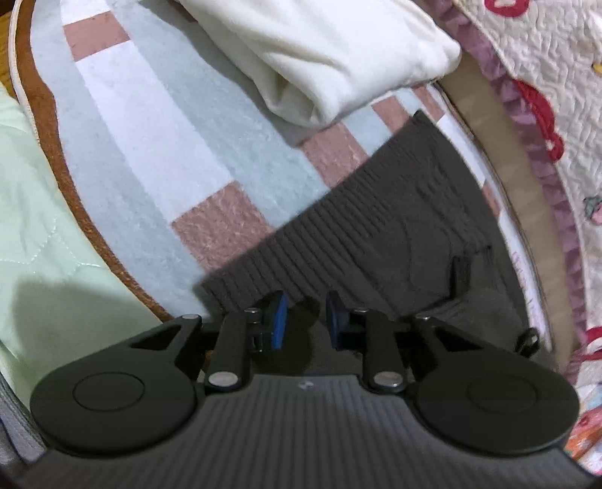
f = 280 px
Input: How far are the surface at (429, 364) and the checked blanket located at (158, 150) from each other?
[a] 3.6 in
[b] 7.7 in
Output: [b] 7.7 in
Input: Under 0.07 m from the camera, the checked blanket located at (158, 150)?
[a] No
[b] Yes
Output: [a] No
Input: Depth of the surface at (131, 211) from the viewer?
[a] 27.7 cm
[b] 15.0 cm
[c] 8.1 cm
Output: [b] 15.0 cm
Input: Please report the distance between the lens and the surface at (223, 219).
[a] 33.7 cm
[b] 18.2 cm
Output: [b] 18.2 cm
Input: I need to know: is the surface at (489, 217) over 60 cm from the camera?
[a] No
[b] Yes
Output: [a] No
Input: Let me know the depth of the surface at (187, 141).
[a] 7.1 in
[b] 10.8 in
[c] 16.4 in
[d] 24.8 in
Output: [a] 7.1 in
